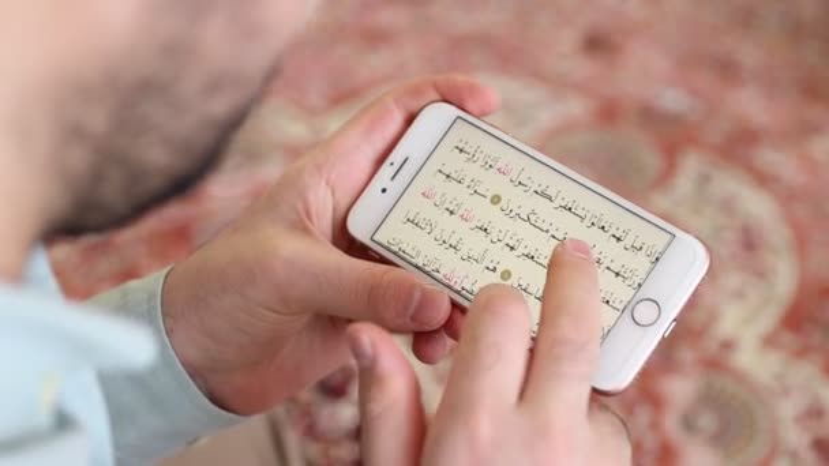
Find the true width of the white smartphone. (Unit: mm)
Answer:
67 mm
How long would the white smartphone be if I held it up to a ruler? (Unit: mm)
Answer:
132 mm
